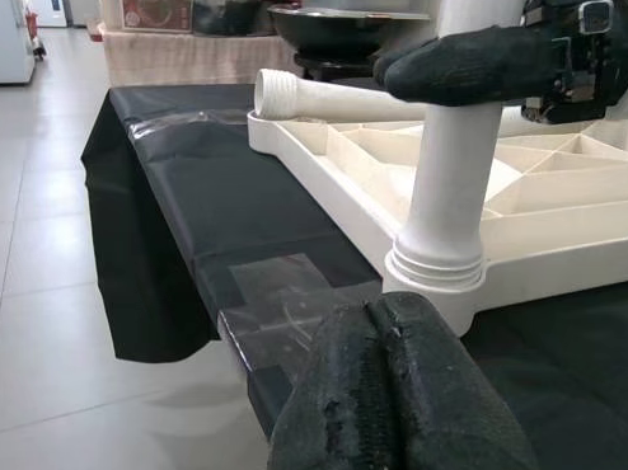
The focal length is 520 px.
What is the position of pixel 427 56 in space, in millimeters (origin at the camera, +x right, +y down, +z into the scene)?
(49, -76, 222)

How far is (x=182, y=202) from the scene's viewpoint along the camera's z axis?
1.485 feet

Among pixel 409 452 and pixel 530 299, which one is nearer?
pixel 409 452

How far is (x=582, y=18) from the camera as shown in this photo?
219 millimetres

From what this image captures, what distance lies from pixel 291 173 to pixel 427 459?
46.5 centimetres

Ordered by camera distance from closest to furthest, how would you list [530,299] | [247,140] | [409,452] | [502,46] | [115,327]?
[409,452] < [502,46] < [530,299] < [247,140] < [115,327]

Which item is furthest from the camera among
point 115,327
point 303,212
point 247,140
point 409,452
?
point 115,327

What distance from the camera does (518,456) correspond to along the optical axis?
0.06m

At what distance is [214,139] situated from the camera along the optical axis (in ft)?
1.93

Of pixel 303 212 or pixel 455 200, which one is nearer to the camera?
pixel 455 200

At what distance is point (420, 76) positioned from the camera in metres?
0.22

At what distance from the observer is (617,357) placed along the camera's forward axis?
0.912ft

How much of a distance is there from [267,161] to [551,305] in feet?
1.04

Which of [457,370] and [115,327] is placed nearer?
[457,370]

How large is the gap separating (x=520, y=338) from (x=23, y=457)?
3.441 ft

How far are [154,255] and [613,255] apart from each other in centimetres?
76.0

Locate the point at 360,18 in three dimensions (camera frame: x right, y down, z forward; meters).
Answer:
(0.113, -0.510, 1.238)

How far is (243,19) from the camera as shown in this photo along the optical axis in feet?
5.01

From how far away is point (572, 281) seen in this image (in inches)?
12.77

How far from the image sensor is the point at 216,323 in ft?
1.04

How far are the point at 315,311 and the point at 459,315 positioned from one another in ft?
0.28

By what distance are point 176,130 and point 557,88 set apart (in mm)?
465

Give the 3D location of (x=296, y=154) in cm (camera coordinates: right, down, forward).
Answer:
(-1.4, -7.6, 49.5)
